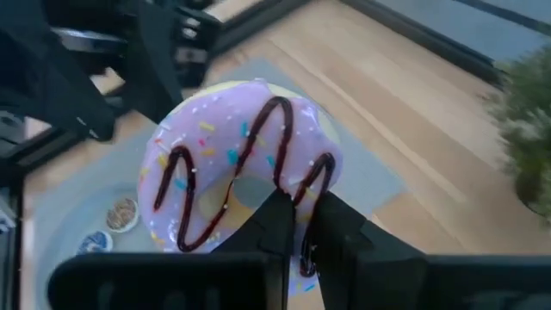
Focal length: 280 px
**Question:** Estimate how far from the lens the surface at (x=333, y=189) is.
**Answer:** approx. 14.1 inches

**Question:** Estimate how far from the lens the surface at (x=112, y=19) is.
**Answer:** approx. 6.2 inches

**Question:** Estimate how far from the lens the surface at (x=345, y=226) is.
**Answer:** approx. 2.8 inches

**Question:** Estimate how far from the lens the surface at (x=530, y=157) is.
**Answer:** approx. 7.6 inches

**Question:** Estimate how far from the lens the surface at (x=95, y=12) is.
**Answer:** approx. 5.9 inches

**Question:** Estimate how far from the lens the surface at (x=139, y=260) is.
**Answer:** approx. 1.4 inches

